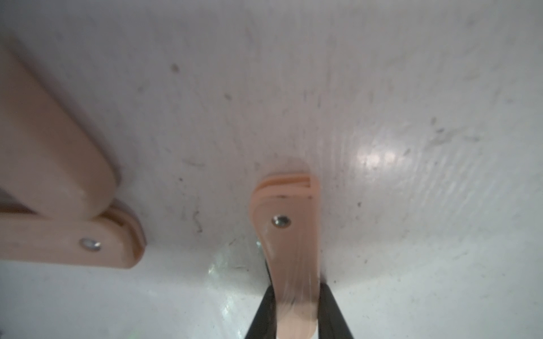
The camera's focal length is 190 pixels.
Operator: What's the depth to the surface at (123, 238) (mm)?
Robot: 62
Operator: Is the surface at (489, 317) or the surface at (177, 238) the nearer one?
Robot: surface at (177, 238)
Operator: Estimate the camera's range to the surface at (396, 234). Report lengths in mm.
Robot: 73
